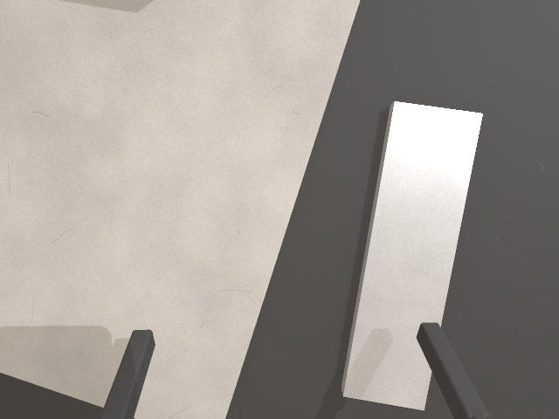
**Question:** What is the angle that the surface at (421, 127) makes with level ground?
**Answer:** 0°

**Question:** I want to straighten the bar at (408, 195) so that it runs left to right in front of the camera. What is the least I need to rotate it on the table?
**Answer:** 82°

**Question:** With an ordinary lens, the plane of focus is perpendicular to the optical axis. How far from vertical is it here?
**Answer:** 84°

